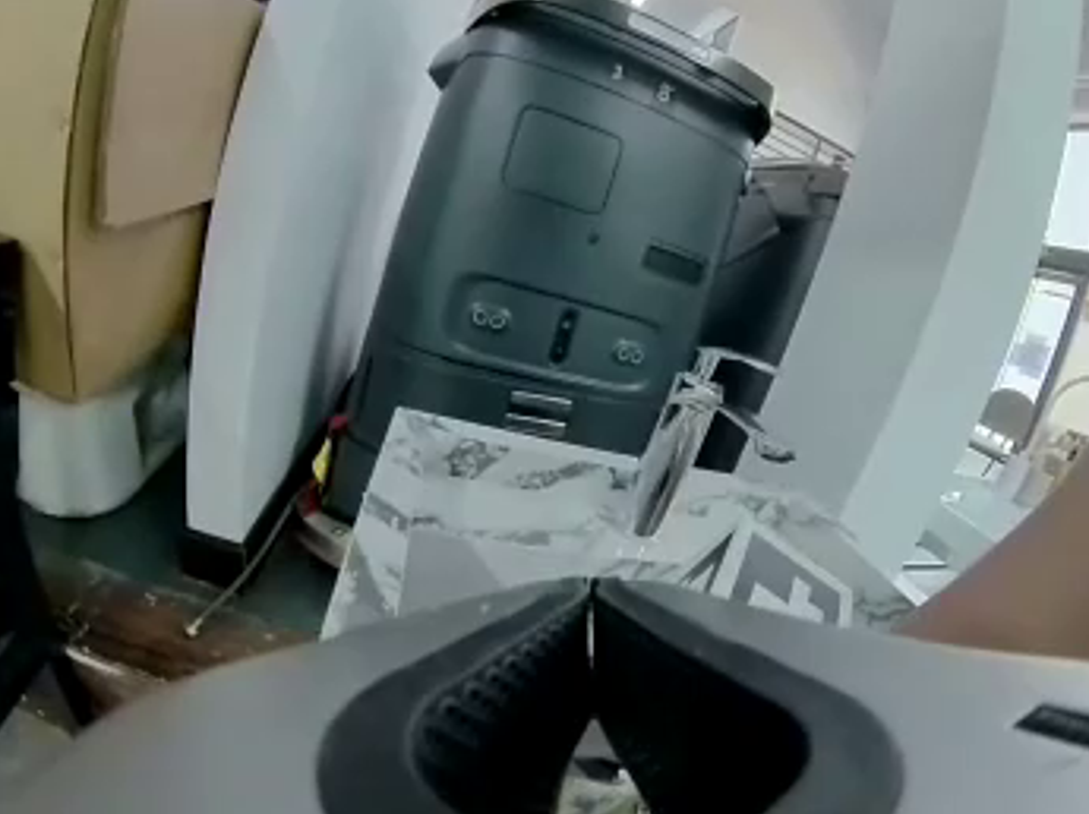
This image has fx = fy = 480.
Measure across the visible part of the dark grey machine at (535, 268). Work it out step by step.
Physical size: about 52.5 cm
Endpoints: (395, 234), (711, 311)
Apparent size = sqrt((711 - 395)^2 + (311 - 234)^2) = 325 px
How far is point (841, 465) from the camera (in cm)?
57.5
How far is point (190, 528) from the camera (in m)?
0.601
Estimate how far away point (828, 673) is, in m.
0.060
